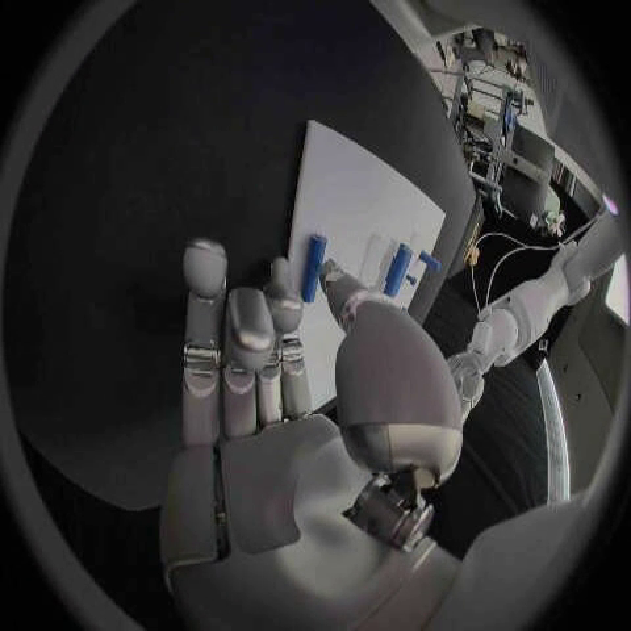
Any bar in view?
yep
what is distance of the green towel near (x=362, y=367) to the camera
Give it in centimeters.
not visible
